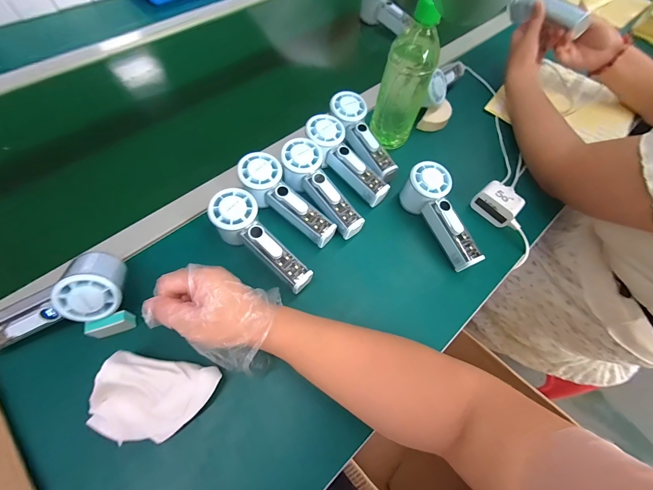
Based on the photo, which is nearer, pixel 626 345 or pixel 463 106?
pixel 626 345

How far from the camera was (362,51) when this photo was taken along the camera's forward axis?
745 millimetres

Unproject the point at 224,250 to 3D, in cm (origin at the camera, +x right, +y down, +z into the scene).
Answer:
(-13.5, 0.7, 39.2)

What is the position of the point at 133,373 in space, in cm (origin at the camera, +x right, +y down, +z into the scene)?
(-19.0, 12.6, 29.2)

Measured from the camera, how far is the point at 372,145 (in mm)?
448

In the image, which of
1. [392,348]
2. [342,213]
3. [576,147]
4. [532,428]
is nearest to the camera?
[532,428]

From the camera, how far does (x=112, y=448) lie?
292 millimetres

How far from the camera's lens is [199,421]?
1.010ft

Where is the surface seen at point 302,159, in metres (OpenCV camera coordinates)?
(-0.032, -0.117, 0.404)

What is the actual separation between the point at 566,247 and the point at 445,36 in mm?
1159

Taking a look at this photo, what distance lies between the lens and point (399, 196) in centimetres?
44.8

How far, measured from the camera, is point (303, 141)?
414 mm

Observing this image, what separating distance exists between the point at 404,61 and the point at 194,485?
53.6 cm

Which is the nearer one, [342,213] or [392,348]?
[392,348]

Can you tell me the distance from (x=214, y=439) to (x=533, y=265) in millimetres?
610

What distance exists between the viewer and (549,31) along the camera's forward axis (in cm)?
52.0

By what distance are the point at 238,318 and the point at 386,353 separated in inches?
5.82

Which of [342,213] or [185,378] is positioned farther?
[342,213]

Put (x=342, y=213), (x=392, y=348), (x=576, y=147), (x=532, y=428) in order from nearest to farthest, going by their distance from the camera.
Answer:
(x=532, y=428)
(x=392, y=348)
(x=342, y=213)
(x=576, y=147)

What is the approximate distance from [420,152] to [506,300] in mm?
360

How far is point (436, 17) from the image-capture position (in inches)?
13.72

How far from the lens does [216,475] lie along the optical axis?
299mm

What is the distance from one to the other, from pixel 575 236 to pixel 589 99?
0.324 m
